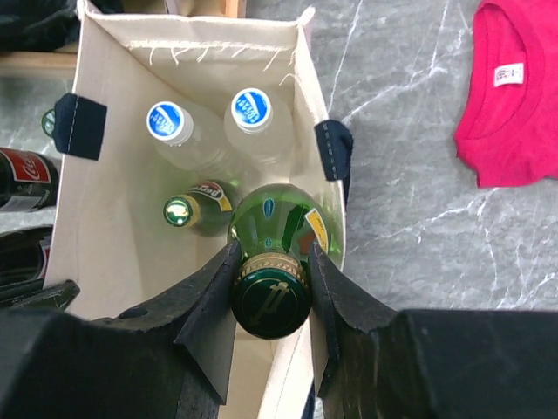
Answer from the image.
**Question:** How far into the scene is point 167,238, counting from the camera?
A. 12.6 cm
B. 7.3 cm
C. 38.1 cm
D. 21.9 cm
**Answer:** C.

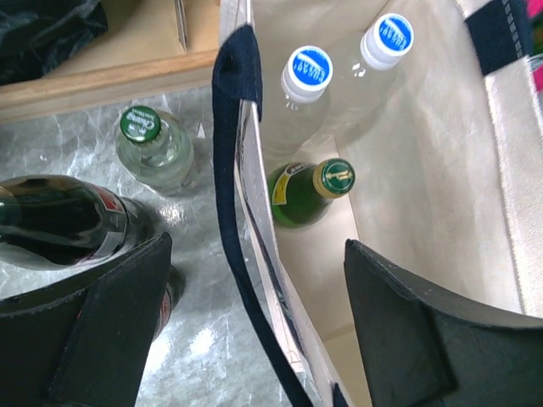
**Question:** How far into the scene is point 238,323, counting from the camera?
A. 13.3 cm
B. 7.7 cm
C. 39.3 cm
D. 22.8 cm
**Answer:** C.

